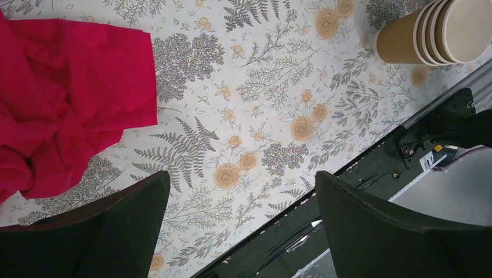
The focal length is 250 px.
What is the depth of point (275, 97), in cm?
39.4
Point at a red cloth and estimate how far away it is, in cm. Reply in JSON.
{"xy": [69, 98], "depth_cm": 29.7}
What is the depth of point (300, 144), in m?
0.424
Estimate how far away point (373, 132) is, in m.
0.464
